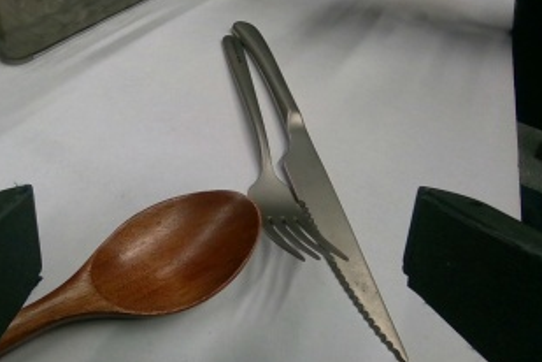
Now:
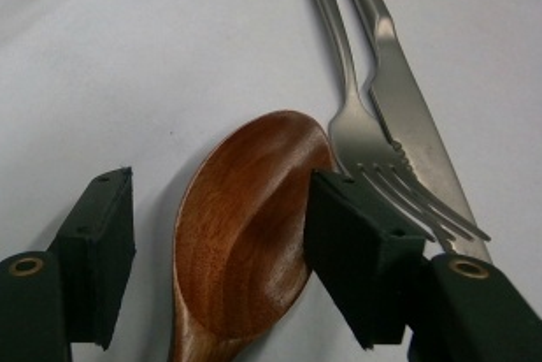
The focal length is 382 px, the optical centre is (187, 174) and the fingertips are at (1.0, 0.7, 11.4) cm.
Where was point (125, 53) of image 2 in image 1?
[92, 140]
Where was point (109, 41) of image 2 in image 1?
[81, 132]
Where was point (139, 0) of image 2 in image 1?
[107, 103]
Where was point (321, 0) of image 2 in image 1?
[247, 101]
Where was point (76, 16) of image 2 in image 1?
[57, 115]
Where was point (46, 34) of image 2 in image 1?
[33, 127]
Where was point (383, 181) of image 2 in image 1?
[288, 230]
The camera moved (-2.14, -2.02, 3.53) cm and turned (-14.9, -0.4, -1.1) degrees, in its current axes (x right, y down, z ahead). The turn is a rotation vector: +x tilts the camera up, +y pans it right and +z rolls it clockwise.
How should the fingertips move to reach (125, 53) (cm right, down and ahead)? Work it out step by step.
Same point in image 1: (92, 140)
Lens distortion: small
With the camera's turn undone = (92, 140) rotated by (14.9, 0.4, 1.1) degrees = (91, 33)
Parallax in x = 91 - 125 = -34 px
Pixels from centre = 91 - 187 = -96 px
Depth = (focal length × move right - pixels from centre × move ahead) / parallax = (382 × (-2.14) - (-96) × 3.53) / (-34) = (-817.48 - (-338.88)) / (-34) = -478.6 / (-34) = 14.1 cm
Right of the camera = (x - centre x) × depth / focal length = (125 - 187) × 14.1 / 382 = -2.3 cm
Down from the camera = (y - centre y) × depth / focal length = (53 - 174) × 14.1 / 382 = -4.5 cm
Offset = (right, down, depth) - fingertips = (-2.3, -4.5, 14.1) - (1.0, 0.7, 11.4) = (-3.3, -5.2, 2.7) cm
Is that point where the fingertips would close? no
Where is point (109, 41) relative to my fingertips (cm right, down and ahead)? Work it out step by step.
Same point in image 1: (81, 132)
Lens distortion: small
With the camera's turn undone = (81, 132) rotated by (14.9, 0.4, 1.1) degrees = (79, 24)
Parallax in x = 79 - 109 = -30 px
Pixels from centre = 79 - 187 = -108 px
Depth = (focal length × move right - pixels from centre × move ahead) / parallax = (382 × (-2.14) - (-108) × 3.53) / (-30) = (-817.48 - (-381.24)) / (-30) = -436.24 / (-30) = 14.5 cm
Right of the camera = (x - centre x) × depth / focal length = (109 - 187) × 14.5 / 382 = -3.0 cm
Down from the camera = (y - centre y) × depth / focal length = (41 - 174) × 14.5 / 382 = -5.0 cm
Offset = (right, down, depth) - fingertips = (-3.0, -5.0, 14.5) - (1.0, 0.7, 11.4) = (-4.0, -5.7, 3.1) cm
Is that point where the fingertips would close? no
